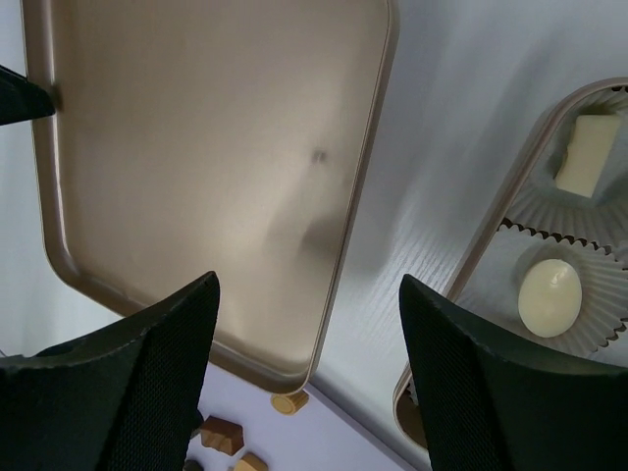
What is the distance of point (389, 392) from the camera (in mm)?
256

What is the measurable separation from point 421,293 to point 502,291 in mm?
106

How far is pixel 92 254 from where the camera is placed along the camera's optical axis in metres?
0.236

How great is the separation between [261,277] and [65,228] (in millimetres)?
144

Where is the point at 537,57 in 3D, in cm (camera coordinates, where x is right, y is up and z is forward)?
(10.7, 8.6, 18.3)

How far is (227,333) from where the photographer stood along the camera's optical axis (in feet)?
0.671

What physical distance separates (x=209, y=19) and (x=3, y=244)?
1.330ft

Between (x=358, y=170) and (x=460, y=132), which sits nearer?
(x=358, y=170)

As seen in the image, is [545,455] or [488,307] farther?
[488,307]

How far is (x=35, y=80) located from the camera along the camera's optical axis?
0.200 metres

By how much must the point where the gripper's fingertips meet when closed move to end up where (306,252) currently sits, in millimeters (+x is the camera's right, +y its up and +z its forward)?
(-1, 10, 23)

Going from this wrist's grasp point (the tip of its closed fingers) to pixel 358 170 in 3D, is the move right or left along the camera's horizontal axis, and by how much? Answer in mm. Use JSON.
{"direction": "right", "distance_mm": 20}

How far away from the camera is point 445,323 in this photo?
101 millimetres

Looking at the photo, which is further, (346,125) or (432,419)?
(346,125)

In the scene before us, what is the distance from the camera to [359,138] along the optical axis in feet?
0.503

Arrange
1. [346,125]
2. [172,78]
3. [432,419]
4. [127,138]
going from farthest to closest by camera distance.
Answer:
[127,138], [172,78], [346,125], [432,419]

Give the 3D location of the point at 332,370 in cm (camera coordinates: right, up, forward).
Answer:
(1.2, -9.6, 27.2)

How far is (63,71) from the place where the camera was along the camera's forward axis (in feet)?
0.667

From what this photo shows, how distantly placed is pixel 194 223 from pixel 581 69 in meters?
0.199

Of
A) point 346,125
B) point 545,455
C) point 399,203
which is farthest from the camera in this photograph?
point 399,203

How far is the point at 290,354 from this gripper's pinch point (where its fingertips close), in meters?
0.059

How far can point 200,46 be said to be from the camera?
168 mm

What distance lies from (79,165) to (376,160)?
0.171 m

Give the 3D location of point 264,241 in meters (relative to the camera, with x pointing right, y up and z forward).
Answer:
(-0.024, -0.003, 0.180)

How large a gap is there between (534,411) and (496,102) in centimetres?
17.4

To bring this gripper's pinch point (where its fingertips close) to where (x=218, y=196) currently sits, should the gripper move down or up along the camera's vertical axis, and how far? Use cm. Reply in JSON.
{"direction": "up", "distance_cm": 3.6}

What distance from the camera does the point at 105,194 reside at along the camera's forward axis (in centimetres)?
21.6
